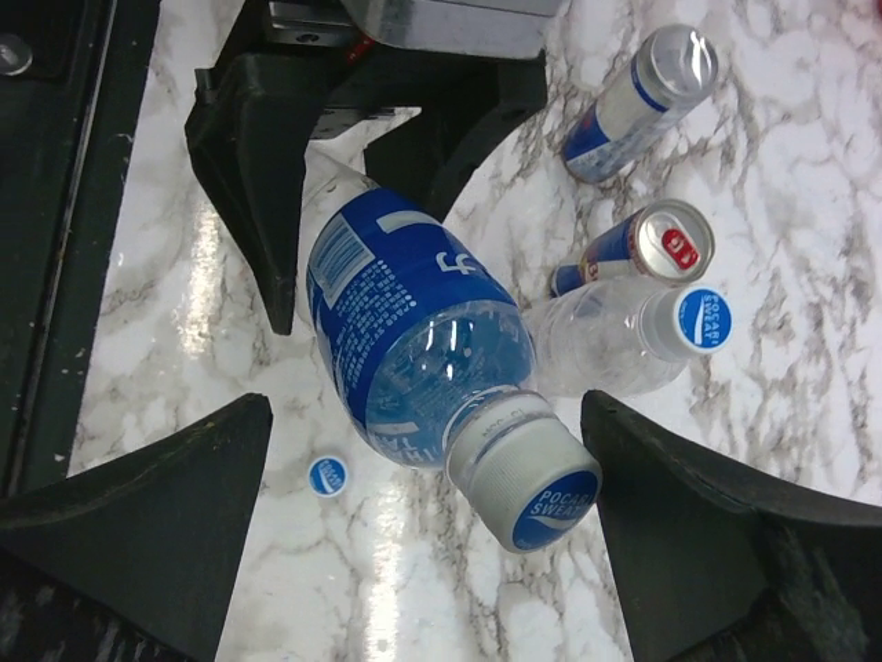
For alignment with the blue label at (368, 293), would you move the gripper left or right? Left
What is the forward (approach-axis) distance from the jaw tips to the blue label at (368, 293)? 0.03 m
